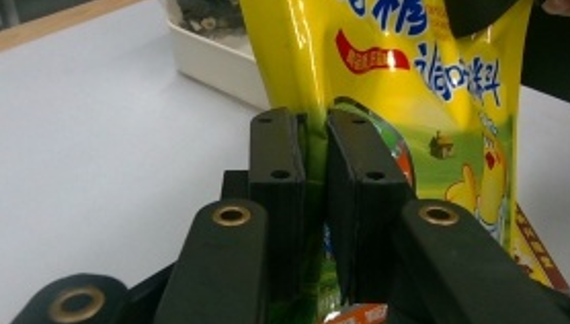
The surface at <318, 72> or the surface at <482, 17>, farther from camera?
In this photo, of the surface at <318, 72> and the surface at <482, 17>, the more distant one is the surface at <482, 17>.
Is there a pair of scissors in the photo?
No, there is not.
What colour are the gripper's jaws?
They are black.
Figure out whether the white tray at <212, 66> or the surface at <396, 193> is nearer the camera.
Of the surface at <396, 193> and the white tray at <212, 66>, nearest the camera position is the surface at <396, 193>.
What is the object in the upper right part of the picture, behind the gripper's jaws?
It is a printed plastic packet with Chinese characters on it.
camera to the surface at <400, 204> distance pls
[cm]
From the lens, the surface at <400, 204> is about 8 cm away.
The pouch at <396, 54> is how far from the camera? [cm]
The z-distance from the camera to the pouch at <396, 54> is 15 cm.
